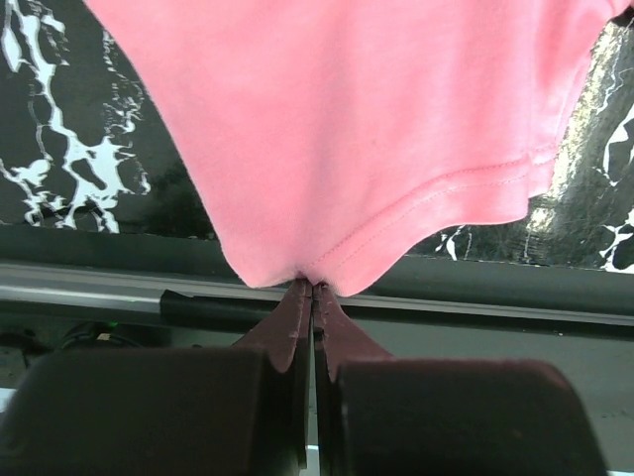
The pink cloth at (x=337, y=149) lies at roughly 155 millimetres from the camera.
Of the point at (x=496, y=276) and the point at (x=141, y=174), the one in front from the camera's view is the point at (x=141, y=174).
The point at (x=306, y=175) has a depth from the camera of 160 millimetres.
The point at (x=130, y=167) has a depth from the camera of 178 millimetres.
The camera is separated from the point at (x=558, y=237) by 184 millimetres.
